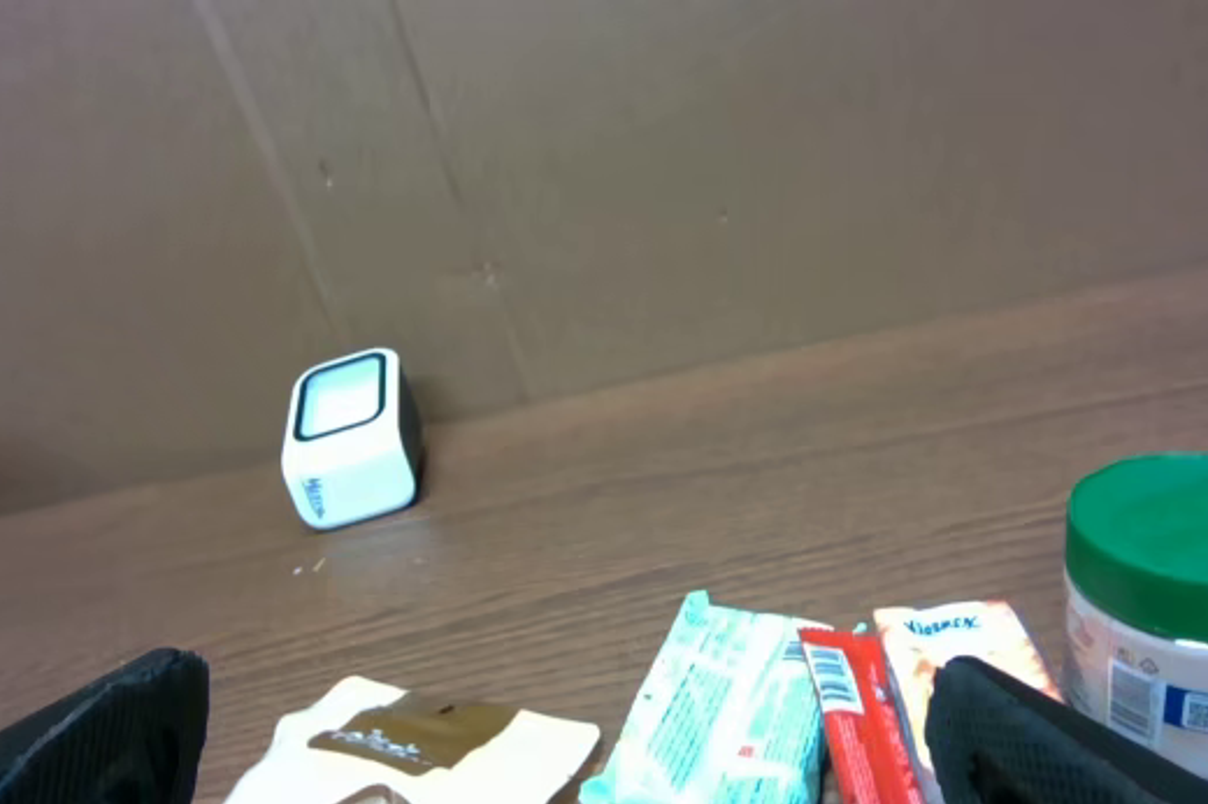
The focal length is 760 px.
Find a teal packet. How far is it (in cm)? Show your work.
Location: (721, 747)
Edges: (634, 704), (822, 758)
Size in pixels = √((822 − 634)² + (758 − 704)²) = 196 px
Actual size ≈ 6.8 cm
Distance = focal length × actual size ÷ size in pixels = 760 × 6.8 ÷ 196 = 26.4 cm
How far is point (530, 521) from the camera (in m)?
0.488
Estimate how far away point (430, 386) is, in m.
0.674
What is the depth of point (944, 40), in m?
0.496
